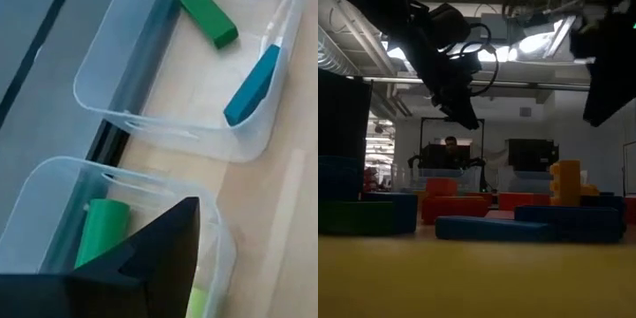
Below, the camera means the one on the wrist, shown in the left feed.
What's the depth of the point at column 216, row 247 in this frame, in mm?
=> Estimated at 260 mm.
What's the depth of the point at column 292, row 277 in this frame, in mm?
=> Depth: 230 mm.
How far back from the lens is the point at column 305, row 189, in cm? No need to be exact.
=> Its depth is about 25 cm.
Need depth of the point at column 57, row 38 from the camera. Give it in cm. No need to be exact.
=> It's 182 cm away.
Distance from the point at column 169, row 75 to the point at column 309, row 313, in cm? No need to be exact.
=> It's about 24 cm.
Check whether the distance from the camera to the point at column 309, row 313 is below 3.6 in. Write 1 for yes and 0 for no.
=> 0
